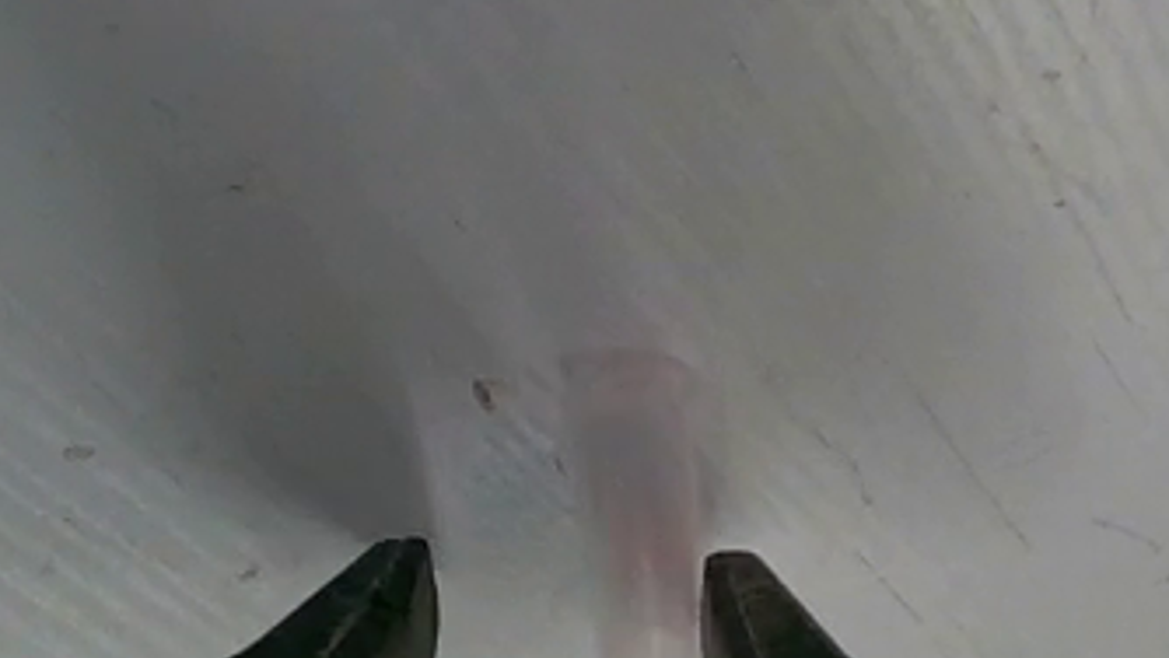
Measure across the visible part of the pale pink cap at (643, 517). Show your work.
Real span ~ 1.3 cm
Edges: (590, 524), (701, 510)
Apparent span = sqrt((701 - 590)**2 + (524 - 510)**2) = 112 px
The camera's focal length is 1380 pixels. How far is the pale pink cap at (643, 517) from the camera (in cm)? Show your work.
Distance = focal length * real span / apparent span = 1380 * 1.3 / 112 = 16.0 cm
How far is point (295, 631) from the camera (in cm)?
11.2
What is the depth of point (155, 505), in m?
0.149
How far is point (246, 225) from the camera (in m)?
0.131
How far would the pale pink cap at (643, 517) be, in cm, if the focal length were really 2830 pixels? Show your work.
Distance = focal length * real span / apparent span = 2830 * 1.3 / 112 = 32.8 cm
